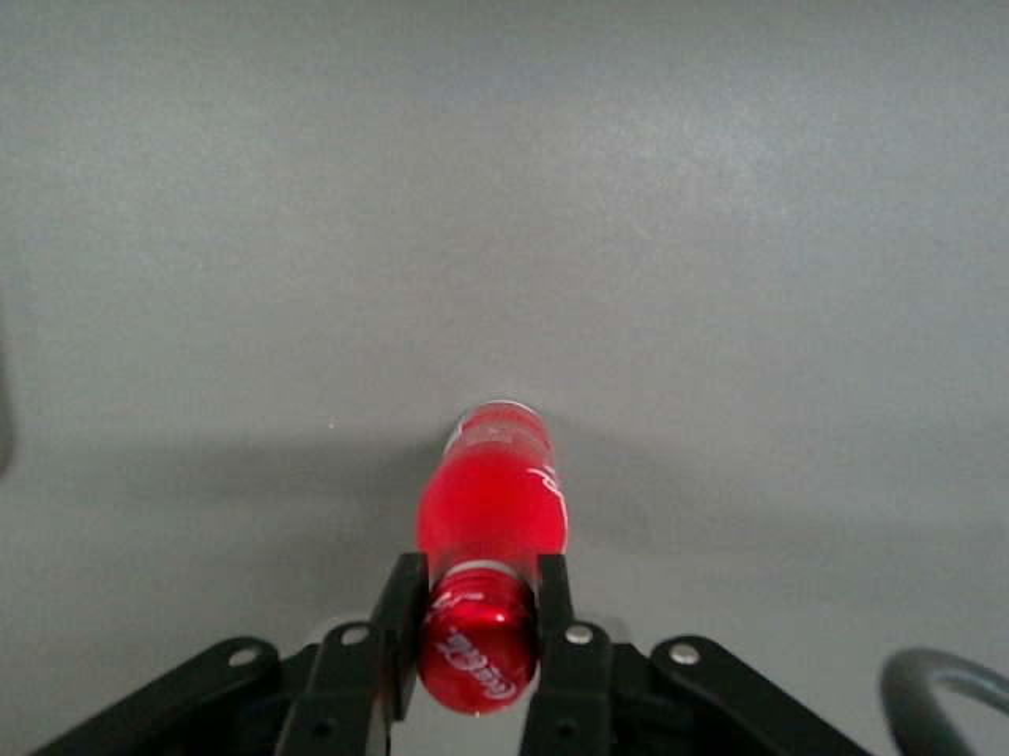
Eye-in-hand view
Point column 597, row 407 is 0.0 centimeters above the table.
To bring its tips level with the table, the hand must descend 15.4 centimeters.
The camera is 30.2 centimeters above the table.
